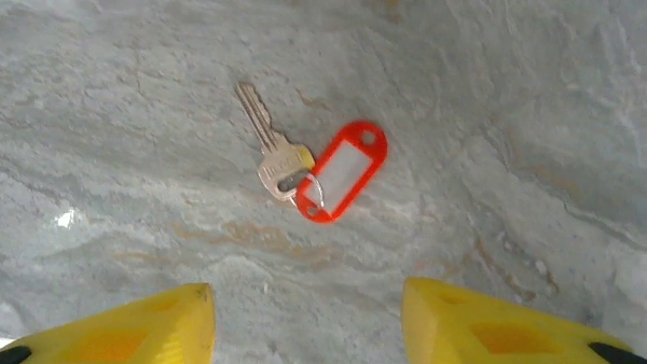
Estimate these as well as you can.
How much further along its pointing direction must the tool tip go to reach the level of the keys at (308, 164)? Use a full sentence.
The along-axis distance from the fingertips to the keys at (308, 164) works out to 8.8 centimetres.
